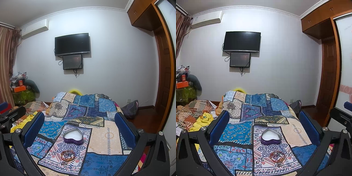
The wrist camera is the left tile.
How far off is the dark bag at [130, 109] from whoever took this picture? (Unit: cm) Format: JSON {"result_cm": 144.6}
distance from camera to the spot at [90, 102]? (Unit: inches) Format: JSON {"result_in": 38.5}
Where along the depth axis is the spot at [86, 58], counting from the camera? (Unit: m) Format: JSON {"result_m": 1.614}
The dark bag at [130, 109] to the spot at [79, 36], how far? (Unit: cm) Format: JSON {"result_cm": 174.3}
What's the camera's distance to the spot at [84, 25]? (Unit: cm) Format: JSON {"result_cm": 145.8}
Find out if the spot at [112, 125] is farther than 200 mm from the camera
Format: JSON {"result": true}
